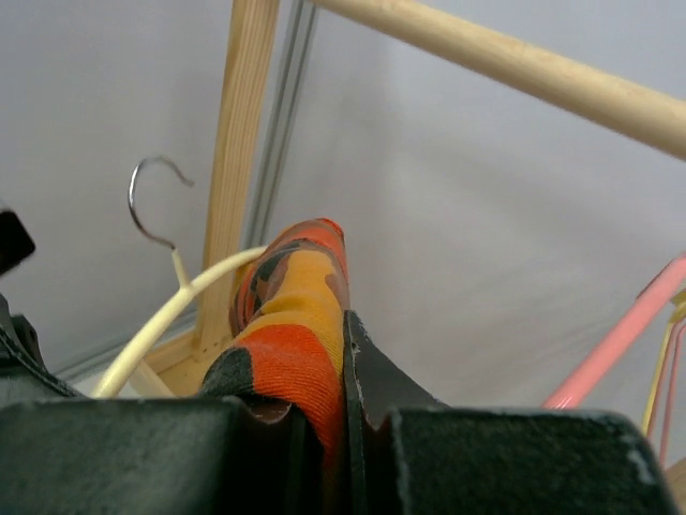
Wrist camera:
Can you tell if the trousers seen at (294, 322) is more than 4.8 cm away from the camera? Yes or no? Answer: yes
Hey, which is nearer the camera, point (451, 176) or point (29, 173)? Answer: point (29, 173)
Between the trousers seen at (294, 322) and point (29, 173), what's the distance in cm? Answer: 52.4 cm
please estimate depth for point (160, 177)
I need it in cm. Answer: 62.3 cm
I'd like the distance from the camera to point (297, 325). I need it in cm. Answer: 10.2 cm
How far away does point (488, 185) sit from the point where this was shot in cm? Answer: 57.2 cm
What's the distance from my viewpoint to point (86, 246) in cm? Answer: 58.8 cm
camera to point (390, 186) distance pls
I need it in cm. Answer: 65.9 cm
